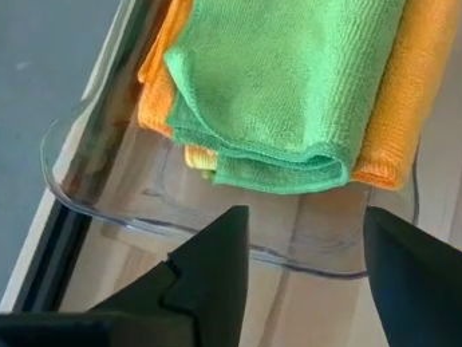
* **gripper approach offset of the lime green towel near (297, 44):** 14.7 cm.
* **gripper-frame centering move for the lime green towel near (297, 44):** Right by 0.6 cm / up by 2.8 cm.
